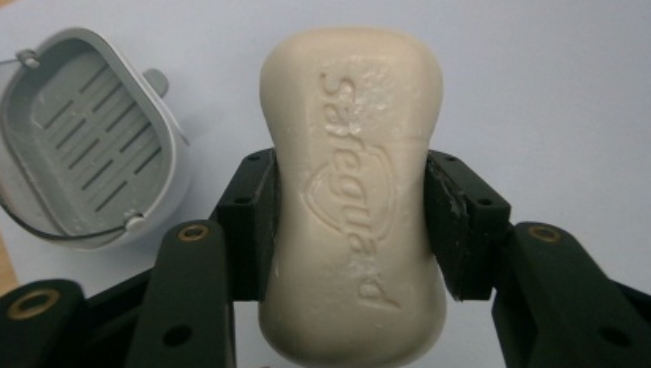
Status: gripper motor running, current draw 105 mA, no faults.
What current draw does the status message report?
105 mA

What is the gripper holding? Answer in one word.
Soap

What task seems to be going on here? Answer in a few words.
Moving soap, likely to its dish

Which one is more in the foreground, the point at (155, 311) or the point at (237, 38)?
point at (155, 311)

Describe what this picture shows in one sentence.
A black gripper holds a cream-coloured bar of Safeguard soap above a white surface, with an empty grey slotted soap dish to the left.

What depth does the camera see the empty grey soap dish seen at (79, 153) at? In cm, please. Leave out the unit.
19.4

